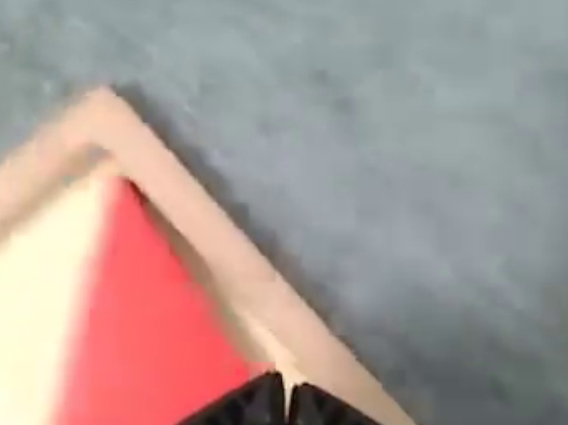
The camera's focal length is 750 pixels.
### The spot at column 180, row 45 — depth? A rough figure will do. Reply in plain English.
The camera is separated from the spot at column 180, row 45 by 18 centimetres.

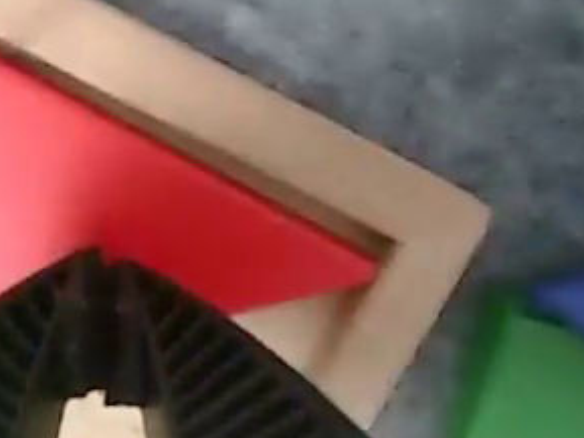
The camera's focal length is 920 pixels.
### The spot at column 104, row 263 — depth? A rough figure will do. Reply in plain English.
The camera is separated from the spot at column 104, row 263 by 12 centimetres.

